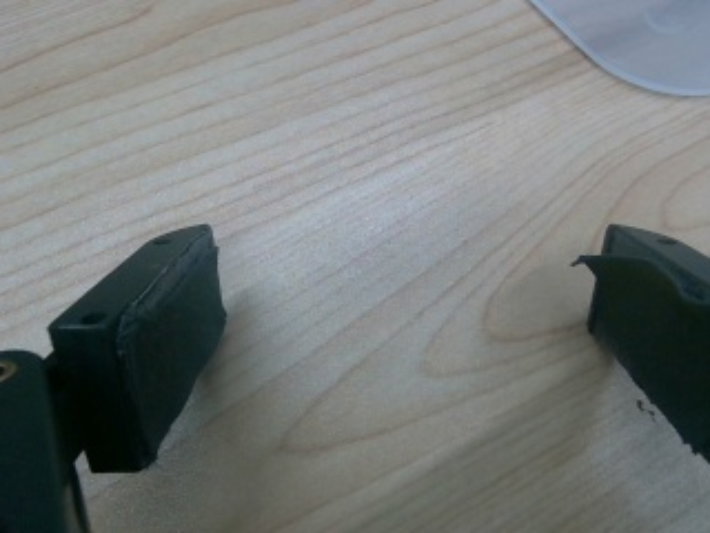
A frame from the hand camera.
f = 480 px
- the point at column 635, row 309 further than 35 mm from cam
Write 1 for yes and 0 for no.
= 1
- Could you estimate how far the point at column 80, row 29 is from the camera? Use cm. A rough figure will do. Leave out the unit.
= 14
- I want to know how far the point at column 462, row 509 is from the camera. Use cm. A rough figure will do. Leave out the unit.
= 9
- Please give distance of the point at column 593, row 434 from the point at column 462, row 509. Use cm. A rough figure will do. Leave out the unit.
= 3
